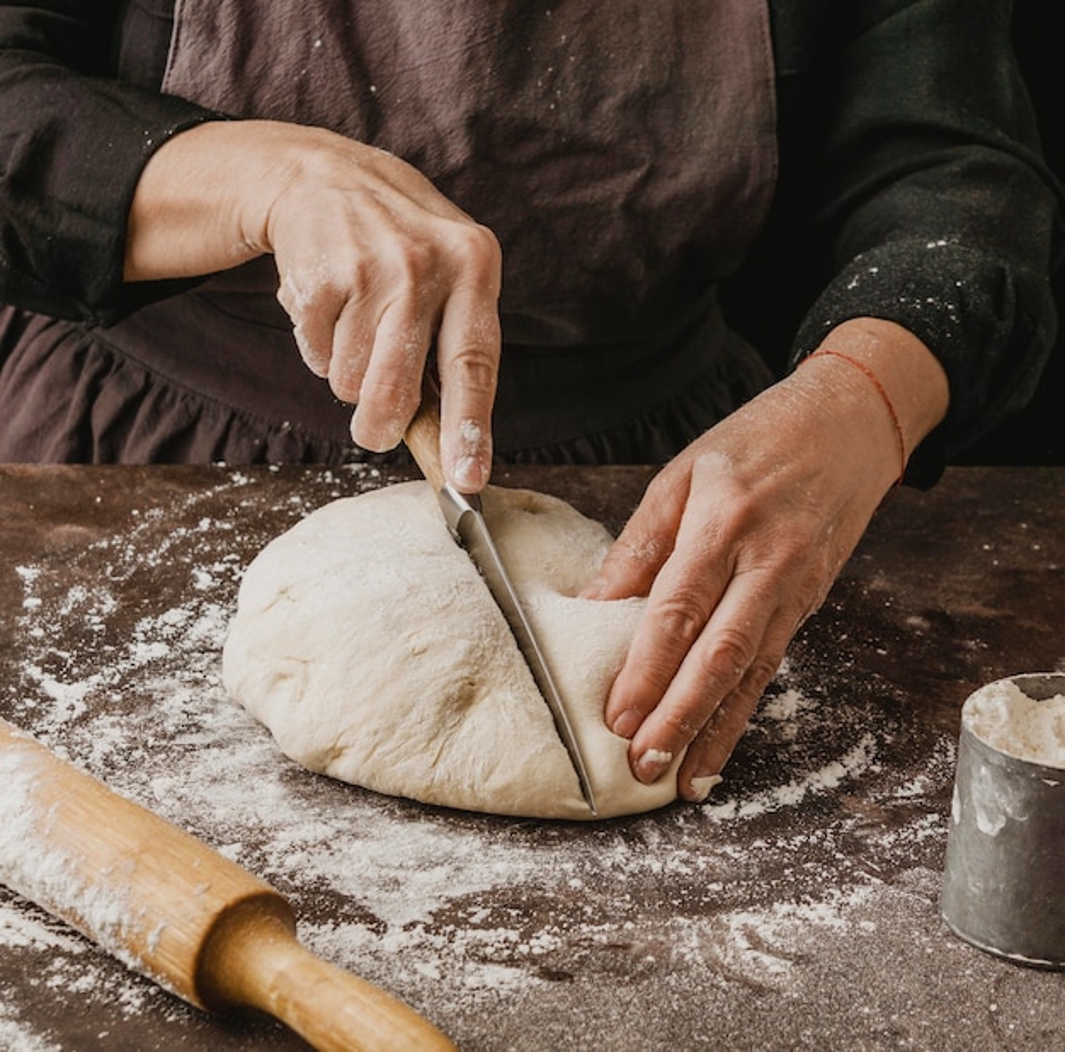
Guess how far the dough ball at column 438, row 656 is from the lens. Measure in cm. I'd say 84.8 cm.
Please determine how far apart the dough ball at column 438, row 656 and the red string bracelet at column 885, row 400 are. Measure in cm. The distance is about 24.1 cm.
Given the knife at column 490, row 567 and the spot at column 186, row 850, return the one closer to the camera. Looks like the spot at column 186, row 850.
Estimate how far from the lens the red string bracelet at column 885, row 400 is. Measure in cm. About 95.3 cm.
